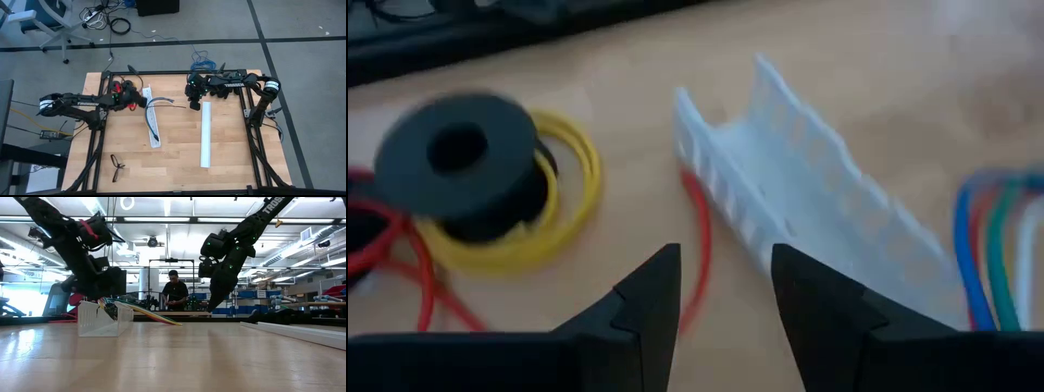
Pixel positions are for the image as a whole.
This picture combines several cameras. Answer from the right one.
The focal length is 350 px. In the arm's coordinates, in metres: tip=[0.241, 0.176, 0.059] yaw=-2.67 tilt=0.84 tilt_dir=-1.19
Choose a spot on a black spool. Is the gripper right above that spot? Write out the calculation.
Black spool: pixel (457, 152)
Where the gripper would land: (706, 304)
Error right in the image ~ -0.122 m
Error up in the image ~ 0.063 m
Image right, in the arm's axes = (cos(yaw), sin(yaw)) = (cos(-2.67), sin(-2.67)) = (-0.891, -0.454)
Image up, in the arm's axes = (-sin(yaw), cos(yaw)) = (0.454, -0.891)
Move = error right * image right + error up * image up = -0.122 * (-0.891, -0.454) + 0.063 * (0.454, -0.891) = (0.137, -0.001) m
New position = tip + move = (0.241, 0.176) + (0.137, -0.001) = (0.378, 0.175) m
Length of the move = sqrt(0.137**2 + (-0.001)**2) = 0.137 m
Lined up (within 0.02 m)? 0.137 >= 0.02, so no
